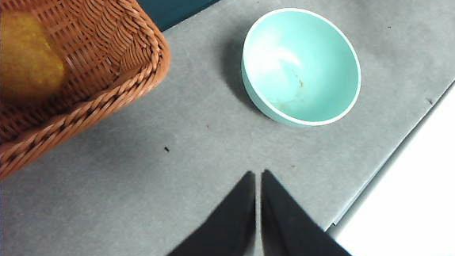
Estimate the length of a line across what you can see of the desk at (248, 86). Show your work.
Real size ~ 24.8 cm
Opposite edges: (184, 21), (355, 193)
Size in the image = sqrt((355 - 184)**2 + (193 - 21)**2) = 243 px
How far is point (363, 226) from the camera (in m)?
0.356
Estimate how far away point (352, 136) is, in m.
0.390
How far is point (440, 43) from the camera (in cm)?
48.9
